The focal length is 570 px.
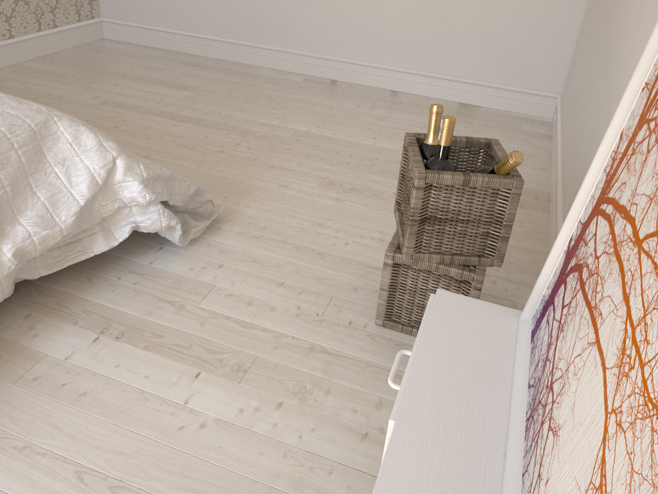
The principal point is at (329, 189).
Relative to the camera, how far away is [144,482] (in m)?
1.21

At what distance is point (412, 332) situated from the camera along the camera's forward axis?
167 cm

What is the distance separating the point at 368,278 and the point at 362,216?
16.1 inches

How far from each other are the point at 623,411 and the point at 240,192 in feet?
6.54

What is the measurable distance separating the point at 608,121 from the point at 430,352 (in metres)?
1.00

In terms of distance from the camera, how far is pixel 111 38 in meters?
4.34

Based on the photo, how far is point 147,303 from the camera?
1.72 metres

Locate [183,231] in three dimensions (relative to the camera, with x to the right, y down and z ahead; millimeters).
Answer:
(-522, 148, 2033)

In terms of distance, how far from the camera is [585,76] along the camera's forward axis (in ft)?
7.90

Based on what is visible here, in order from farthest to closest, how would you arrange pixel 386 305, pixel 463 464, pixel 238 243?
1. pixel 238 243
2. pixel 386 305
3. pixel 463 464

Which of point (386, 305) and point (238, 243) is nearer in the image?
point (386, 305)

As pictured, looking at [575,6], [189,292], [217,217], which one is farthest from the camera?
[575,6]

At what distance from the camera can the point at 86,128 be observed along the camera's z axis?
173cm

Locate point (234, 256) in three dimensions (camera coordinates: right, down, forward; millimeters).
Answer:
(-326, 232, 1962)

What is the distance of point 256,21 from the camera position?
153 inches

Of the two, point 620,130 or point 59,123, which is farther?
point 59,123

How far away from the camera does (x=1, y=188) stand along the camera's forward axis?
150cm

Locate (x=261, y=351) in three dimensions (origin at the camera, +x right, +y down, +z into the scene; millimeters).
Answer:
(-188, 449, 1576)

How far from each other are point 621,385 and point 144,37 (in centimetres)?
427

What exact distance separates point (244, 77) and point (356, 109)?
858 millimetres

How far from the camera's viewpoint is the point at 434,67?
11.8ft

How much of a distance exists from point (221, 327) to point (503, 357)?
2.97 feet

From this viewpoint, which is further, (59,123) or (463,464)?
(59,123)
